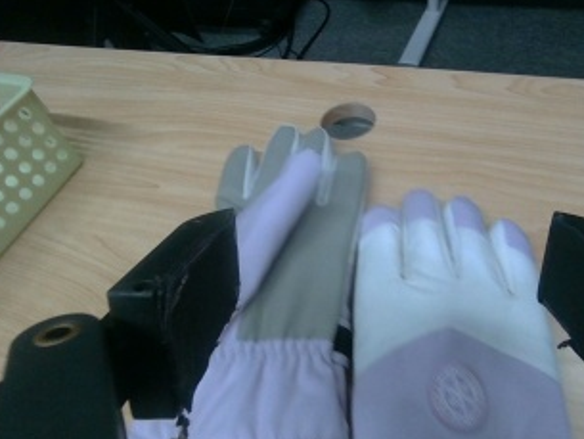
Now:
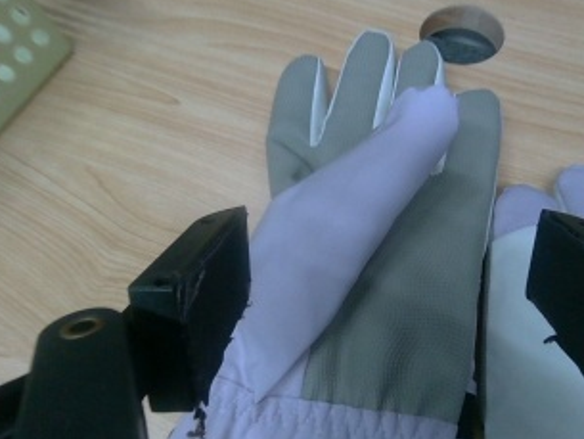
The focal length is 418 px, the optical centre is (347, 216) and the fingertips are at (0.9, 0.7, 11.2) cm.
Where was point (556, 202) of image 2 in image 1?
[400, 213]
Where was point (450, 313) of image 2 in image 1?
[328, 280]
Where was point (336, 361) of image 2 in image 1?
[259, 317]
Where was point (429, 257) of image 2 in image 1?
[317, 252]
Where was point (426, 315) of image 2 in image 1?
[314, 283]
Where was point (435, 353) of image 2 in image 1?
[318, 303]
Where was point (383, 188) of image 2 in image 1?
[278, 211]
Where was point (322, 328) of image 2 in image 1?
[249, 298]
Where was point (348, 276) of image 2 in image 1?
[262, 265]
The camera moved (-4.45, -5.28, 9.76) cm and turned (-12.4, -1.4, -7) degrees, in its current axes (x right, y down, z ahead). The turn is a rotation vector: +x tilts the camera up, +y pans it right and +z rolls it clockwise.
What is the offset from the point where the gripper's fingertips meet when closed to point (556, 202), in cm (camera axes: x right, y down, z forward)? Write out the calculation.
In image 1: (400, 213)
Lens distortion: small
With the camera's turn undone = (400, 213) rotated by (12.4, 1.4, 7) degrees = (417, 128)
Disparity in x = 417 − 556 = -139 px
Pixels from centre = 417 − 347 = 70 px
Depth = (focal length × move right − pixels from centre × move ahead) ÷ disparity = (418 × (-4.45) − 70 × 9.76) ÷ (-139) = (-1860.1 − 683.2) ÷ (-139) = -2543.3 ÷ (-139) = 18.3 cm
Right of the camera = (x − centre x) × depth ÷ focal length = (556 − 347) × 18.3 ÷ 418 = 9.2 cm
Down from the camera = (y − centre y) × depth ÷ focal length = (202 − 216) × 18.3 ÷ 418 = -0.6 cm
From the fingertips = (right, down, depth) − fingertips = (9.2, -0.6, 18.3) − (0.9, 0.7, 11.2) = (8.3, -1.3, 7.1) cm
Is that point where the fingertips would close? no
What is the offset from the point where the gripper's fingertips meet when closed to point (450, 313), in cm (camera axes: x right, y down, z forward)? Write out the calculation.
In image 1: (328, 280)
Lens distortion: small
With the camera's turn undone = (328, 280) rotated by (12.4, 1.4, 7) degrees = (336, 187)
Disparity in y = 187 − 313 = -126 px
Pixels from centre = 187 − 216 = -29 px
Depth = (focal length × move down − pixels from centre × move ahead) ÷ disparity = (418 × (-5.28) − (-29) × 9.76) ÷ (-126) = (-2207.04 − (-283.04)) ÷ (-126) = -1924 ÷ (-126) = 15.3 cm
Right of the camera = (x − centre x) × depth ÷ focal length = (450 − 347) × 15.3 ÷ 418 = 3.8 cm
Down from the camera = (y − centre y) × depth ÷ focal length = (313 − 216) × 15.3 ÷ 418 = 3.6 cm
From the fingertips = (right, down, depth) − fingertips = (3.8, 3.6, 15.3) − (0.9, 0.7, 11.2) = (2.9, 2.9, 4.1) cm
Is that point where the fingertips would close? no
